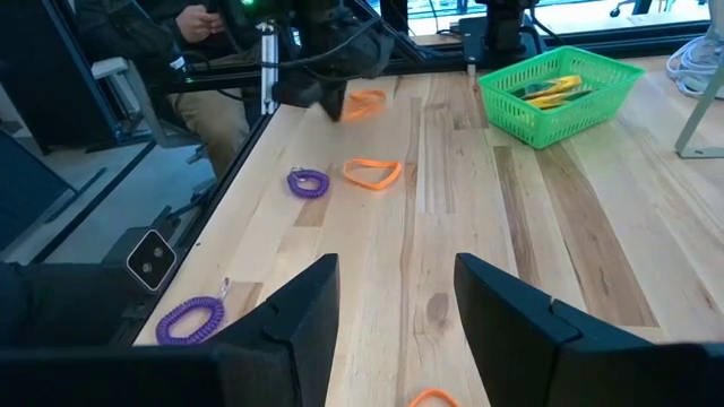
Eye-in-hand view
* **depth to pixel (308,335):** 6.7 cm
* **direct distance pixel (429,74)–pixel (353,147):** 22.7 cm
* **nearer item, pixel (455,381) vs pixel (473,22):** pixel (455,381)
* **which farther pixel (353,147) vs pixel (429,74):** pixel (429,74)
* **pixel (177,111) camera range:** 124.1 cm
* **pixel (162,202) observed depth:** 181.4 cm
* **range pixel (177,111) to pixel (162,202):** 75.3 cm
